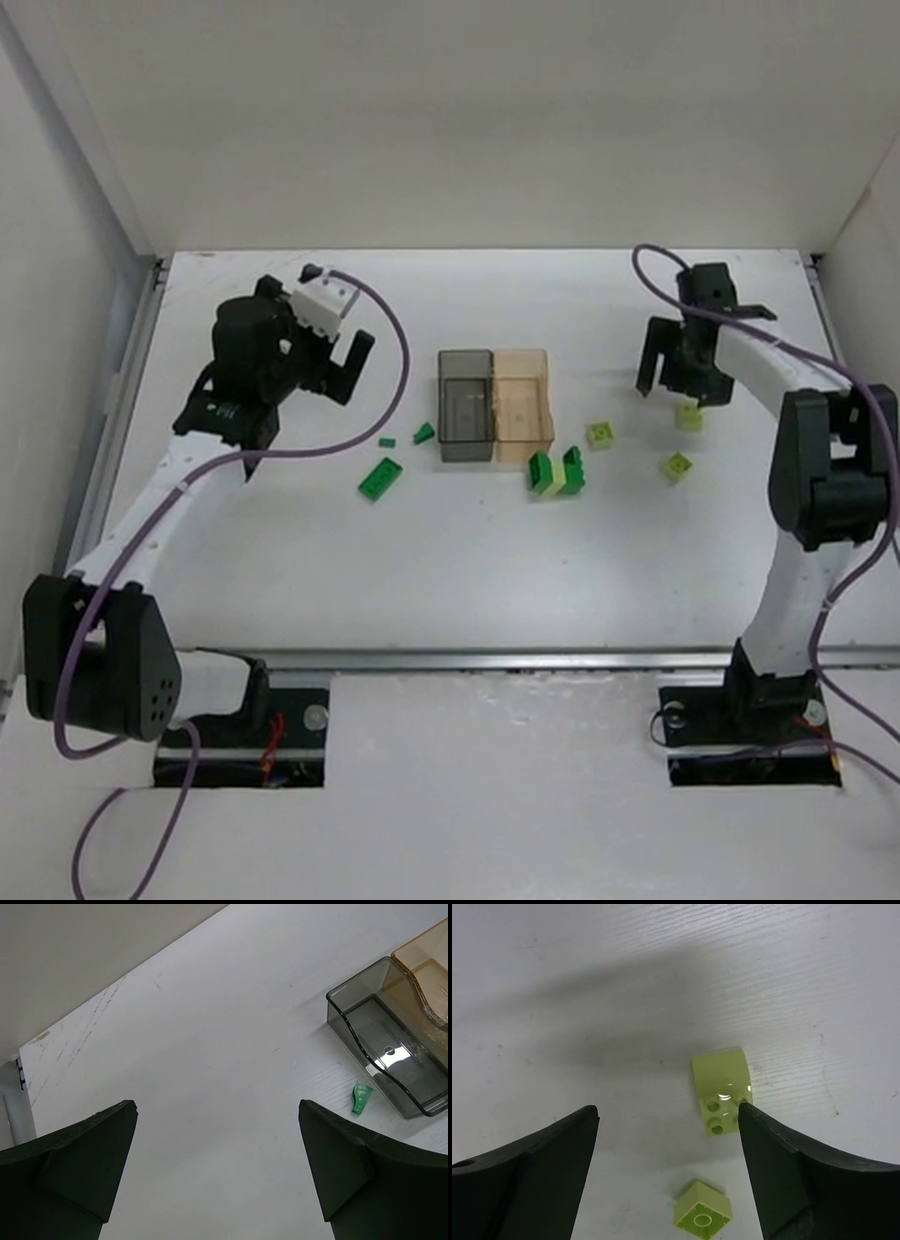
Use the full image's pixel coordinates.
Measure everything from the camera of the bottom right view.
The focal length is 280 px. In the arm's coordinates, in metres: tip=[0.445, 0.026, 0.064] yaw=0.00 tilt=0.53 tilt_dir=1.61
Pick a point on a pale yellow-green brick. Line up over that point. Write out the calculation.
Pale yellow-green brick: at (722, 1091)
Where the gripper would land: (670, 1086)
Error right in the image ≈ 0.031 m
Error up in the image ≈ 0.003 m
Image right, in the arm's axes = (cos(yaw), sin(yaw)) = (cos(0.00), sin(0.00)) = (1.000, 0.000)
Image up, in the arm's axes = (-sin(yaw), cos(yaw)) = (0.000, 1.000)
Move = error right × image right + error up × image up = 0.031 × (1.000, 0.000) + 0.003 × (0.000, 1.000) = (0.031, 0.003) m
New position = tip + move = (0.445, 0.026) + (0.031, 0.003) = (0.476, 0.029) m
Length of the move = √(0.031² + 0.003²) = 0.031 m
Lined up to begin with (within 0.02 m)? 0.031 ≥ 0.02, so no
